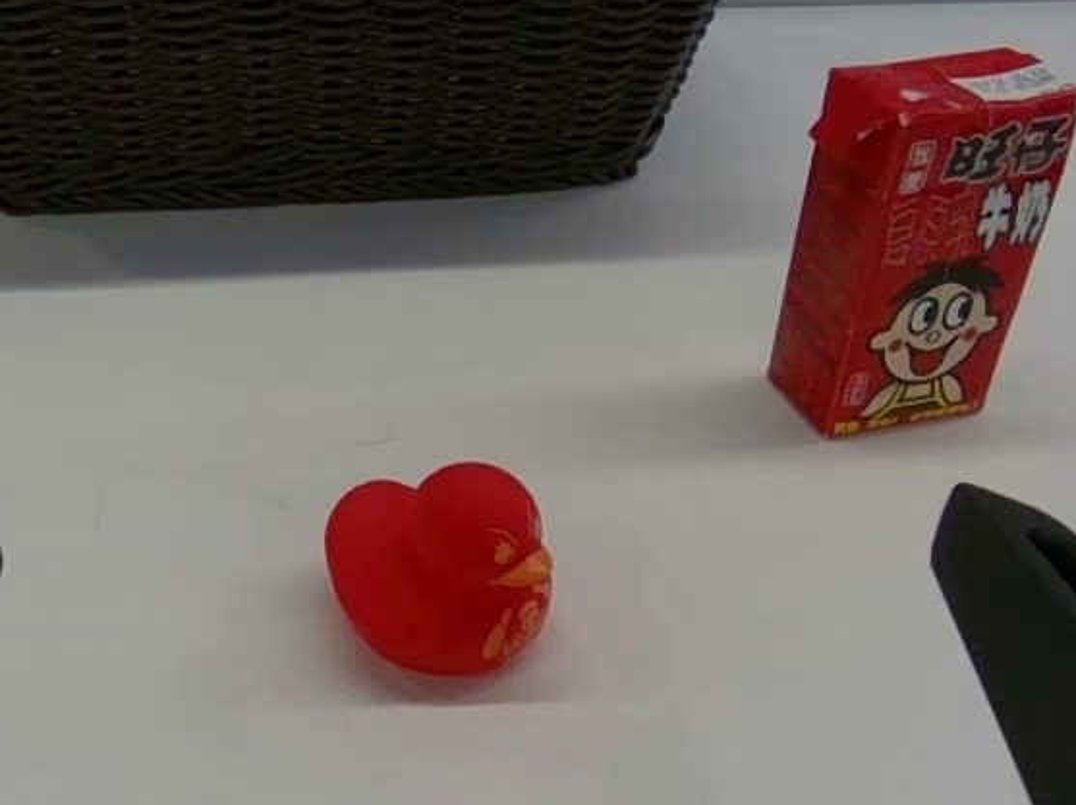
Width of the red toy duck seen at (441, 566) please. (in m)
Something like 0.044 metres.
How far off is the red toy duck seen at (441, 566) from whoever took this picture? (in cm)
24.2 centimetres or so.
